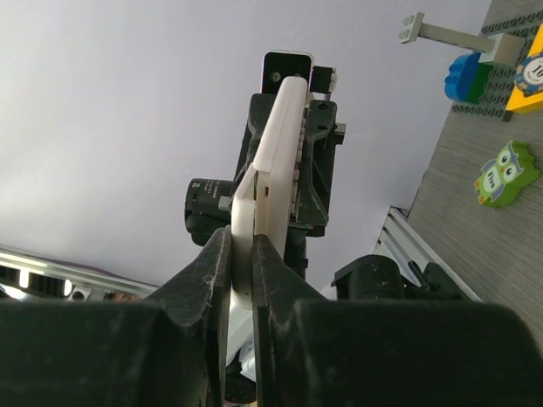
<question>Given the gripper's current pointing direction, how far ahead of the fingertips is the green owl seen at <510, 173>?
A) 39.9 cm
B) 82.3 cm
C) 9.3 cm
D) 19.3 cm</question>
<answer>D) 19.3 cm</answer>
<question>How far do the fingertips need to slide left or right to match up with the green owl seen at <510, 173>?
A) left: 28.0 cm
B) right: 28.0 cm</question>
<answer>B) right: 28.0 cm</answer>
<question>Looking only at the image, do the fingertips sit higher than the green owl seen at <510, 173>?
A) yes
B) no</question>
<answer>B) no</answer>
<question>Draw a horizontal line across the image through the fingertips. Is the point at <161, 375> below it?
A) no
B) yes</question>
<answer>B) yes</answer>
